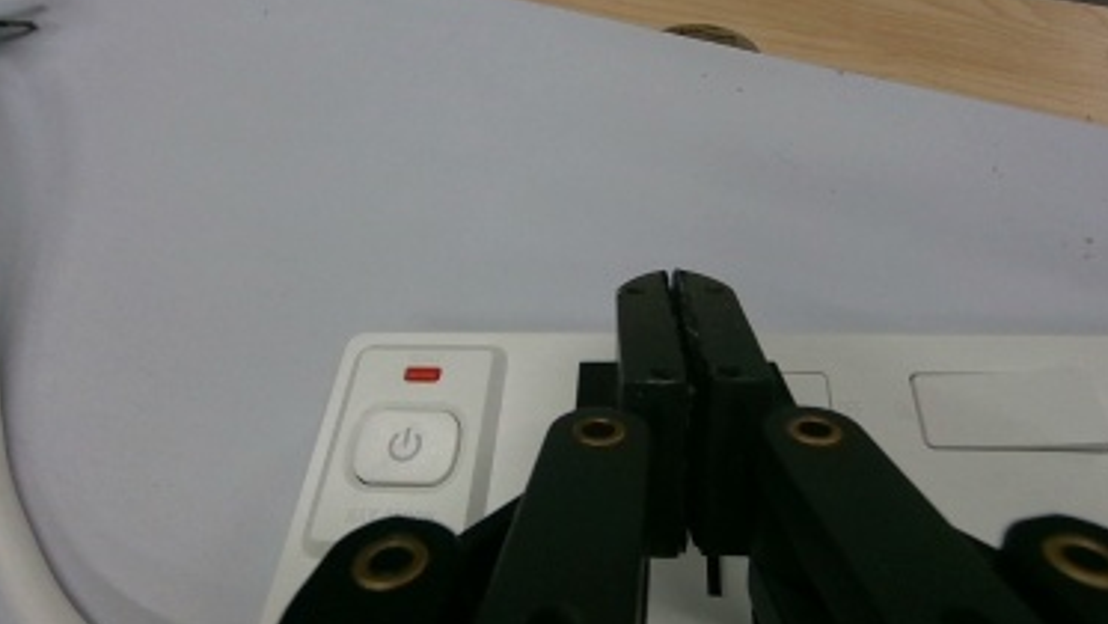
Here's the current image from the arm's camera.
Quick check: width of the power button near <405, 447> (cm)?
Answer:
roughly 1.3cm
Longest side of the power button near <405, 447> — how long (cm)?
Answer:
roughly 1.8cm
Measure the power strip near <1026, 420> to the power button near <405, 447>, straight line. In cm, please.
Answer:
roughly 10.5cm
